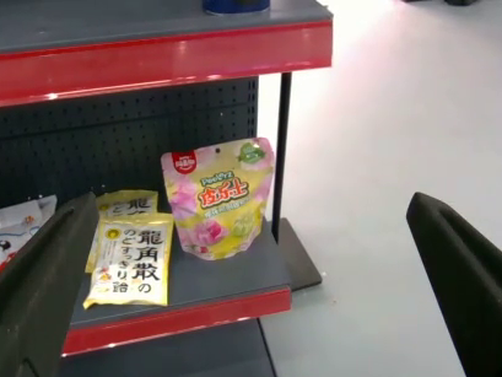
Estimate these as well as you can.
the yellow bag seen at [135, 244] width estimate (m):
0.119
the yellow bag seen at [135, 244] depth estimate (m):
0.701
